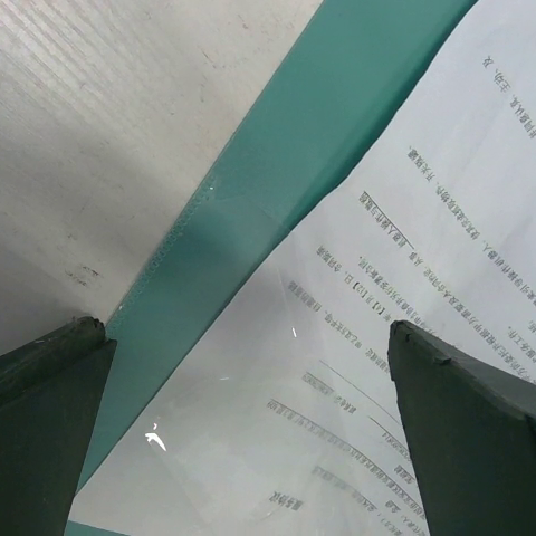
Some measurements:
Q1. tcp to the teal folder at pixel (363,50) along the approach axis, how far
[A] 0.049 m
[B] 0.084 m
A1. [B] 0.084 m

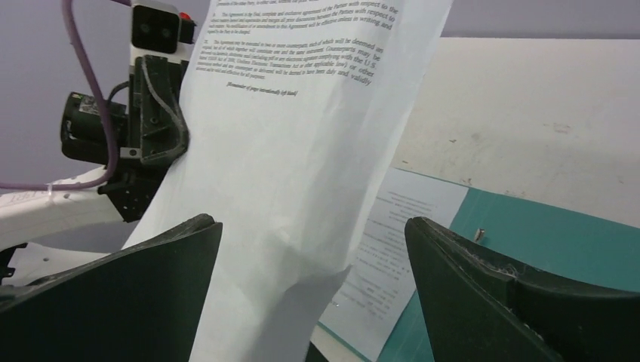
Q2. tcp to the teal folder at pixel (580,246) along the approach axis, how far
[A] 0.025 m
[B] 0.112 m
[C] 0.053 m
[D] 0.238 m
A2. [B] 0.112 m

